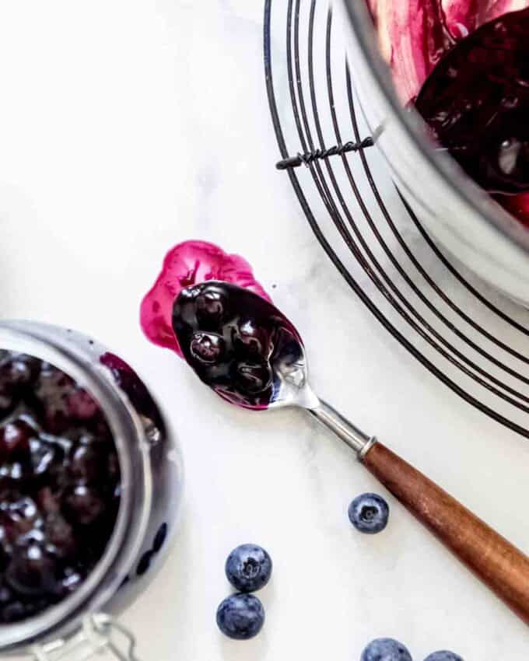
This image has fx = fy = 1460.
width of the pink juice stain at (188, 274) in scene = 4 cm
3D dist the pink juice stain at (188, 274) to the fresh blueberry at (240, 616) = 11 cm
